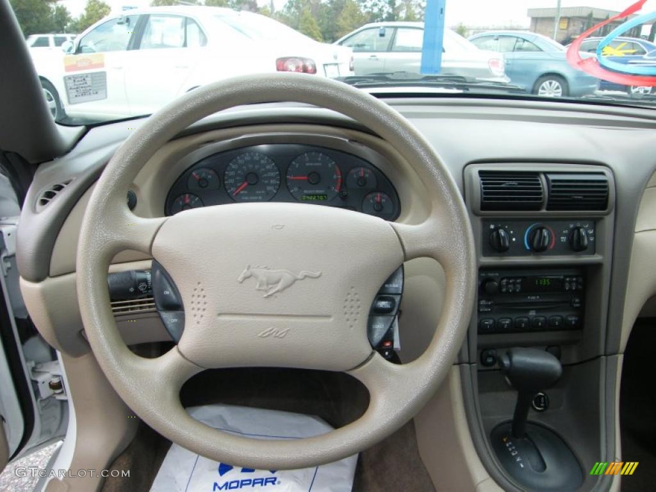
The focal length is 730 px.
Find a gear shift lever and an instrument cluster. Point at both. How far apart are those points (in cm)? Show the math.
Gear shift lever: at (528, 380), depth ≈ 109.0 cm
Instrument cluster: at (286, 179), depth ≈ 116.7 cm
Offset across the image ≈ 47.8 cm
Depth offset = 116.7 - 109.0 = 7.7 cm
Distance = √(offset across the image² + depth offset²) = √(47.8² + 7.7²) = 48.4 cm
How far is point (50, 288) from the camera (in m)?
1.085
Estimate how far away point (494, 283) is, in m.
1.206
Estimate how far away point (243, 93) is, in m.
0.910
